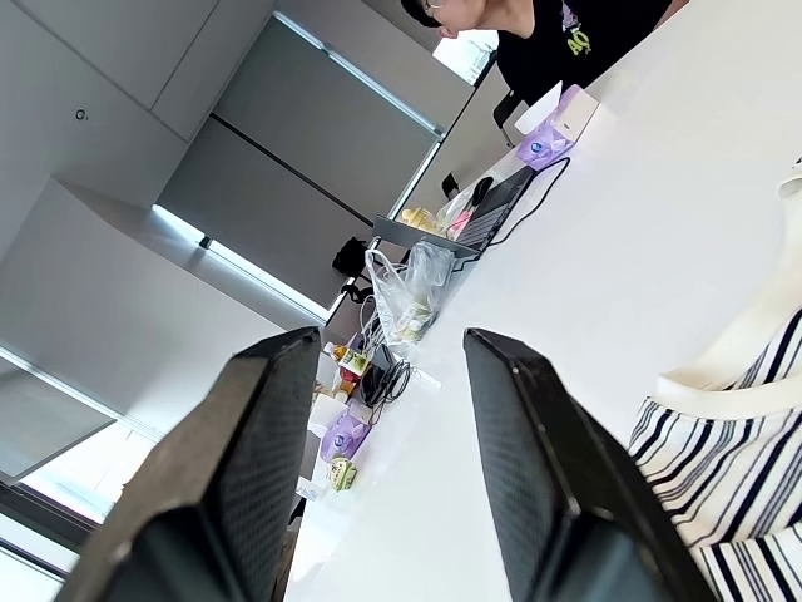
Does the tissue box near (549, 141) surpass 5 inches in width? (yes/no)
no
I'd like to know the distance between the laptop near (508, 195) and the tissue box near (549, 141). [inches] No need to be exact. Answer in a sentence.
A straight line from the laptop near (508, 195) to the tissue box near (549, 141) would be 7 inches long.
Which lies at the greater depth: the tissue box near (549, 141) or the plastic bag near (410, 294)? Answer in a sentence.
Measured from the camera, the farther of the tissue box near (549, 141) and the plastic bag near (410, 294) is the plastic bag.
